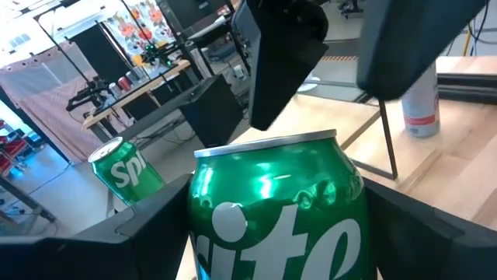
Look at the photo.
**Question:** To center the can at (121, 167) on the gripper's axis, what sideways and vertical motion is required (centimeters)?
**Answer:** left 19.0 / down 9.6

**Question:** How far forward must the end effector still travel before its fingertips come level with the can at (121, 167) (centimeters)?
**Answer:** 21.7

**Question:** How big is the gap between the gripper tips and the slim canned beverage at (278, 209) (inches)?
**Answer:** 1.5

